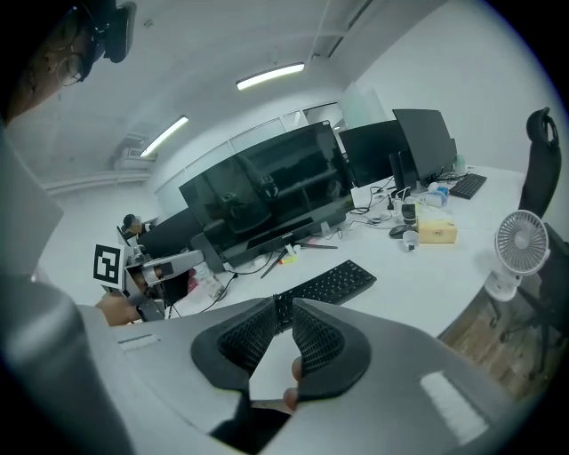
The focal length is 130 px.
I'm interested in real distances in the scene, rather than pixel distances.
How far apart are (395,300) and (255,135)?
3.162m

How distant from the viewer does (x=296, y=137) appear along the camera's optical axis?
1.372 ft

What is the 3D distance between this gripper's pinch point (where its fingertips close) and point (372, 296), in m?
0.292

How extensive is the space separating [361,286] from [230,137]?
10.586 ft

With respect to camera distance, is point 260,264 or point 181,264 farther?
point 260,264

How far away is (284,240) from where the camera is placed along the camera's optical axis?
652 millimetres

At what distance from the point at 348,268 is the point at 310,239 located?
0.285 meters

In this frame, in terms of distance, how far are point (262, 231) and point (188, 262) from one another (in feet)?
1.134

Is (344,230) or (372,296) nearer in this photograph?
(372,296)

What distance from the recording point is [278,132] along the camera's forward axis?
2.427m

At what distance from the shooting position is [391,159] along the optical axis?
59.4 centimetres

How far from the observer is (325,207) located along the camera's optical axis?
517mm

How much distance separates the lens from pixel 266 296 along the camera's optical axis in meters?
0.426

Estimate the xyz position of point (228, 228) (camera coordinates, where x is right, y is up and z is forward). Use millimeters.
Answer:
(-219, 5, 506)

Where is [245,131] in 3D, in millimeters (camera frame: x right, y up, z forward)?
(-803, 2054, 2357)

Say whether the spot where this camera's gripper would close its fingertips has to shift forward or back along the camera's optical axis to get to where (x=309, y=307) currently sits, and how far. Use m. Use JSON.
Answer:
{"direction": "back", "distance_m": 0.020}

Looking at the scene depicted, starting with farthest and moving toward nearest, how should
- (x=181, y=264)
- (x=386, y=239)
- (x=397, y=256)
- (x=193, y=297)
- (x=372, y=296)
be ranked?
1. (x=193, y=297)
2. (x=386, y=239)
3. (x=397, y=256)
4. (x=372, y=296)
5. (x=181, y=264)

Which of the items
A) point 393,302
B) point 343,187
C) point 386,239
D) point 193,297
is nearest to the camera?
point 393,302

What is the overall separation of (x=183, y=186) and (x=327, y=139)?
0.568 metres

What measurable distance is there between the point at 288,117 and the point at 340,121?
1.218 metres

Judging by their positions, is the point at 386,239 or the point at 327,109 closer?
the point at 386,239

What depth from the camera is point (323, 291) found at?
12.95 inches

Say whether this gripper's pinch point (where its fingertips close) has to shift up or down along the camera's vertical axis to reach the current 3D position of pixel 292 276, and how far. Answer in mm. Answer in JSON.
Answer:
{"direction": "down", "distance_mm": 115}

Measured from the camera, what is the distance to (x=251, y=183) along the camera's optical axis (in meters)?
0.458

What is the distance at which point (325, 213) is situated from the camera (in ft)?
1.724

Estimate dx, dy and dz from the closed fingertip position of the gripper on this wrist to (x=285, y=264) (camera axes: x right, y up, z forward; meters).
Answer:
(0.012, -0.091, 0.448)

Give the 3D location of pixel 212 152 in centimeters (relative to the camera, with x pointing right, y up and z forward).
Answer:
(-153.6, 166.9, 244.6)
